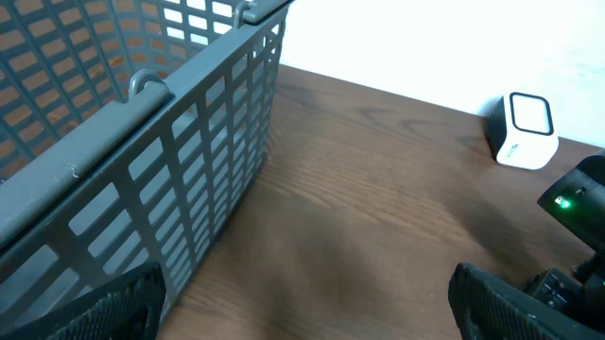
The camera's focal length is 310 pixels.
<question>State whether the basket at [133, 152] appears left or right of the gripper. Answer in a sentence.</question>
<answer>The lateral correction needed for the basket at [133, 152] is to the left.</answer>
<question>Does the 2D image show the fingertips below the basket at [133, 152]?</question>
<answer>Yes.</answer>
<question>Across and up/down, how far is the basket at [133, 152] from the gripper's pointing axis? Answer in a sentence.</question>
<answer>The gripper should go 73 mm to the left and 21 mm up.</answer>
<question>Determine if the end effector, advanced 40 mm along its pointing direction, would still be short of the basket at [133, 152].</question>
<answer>yes</answer>
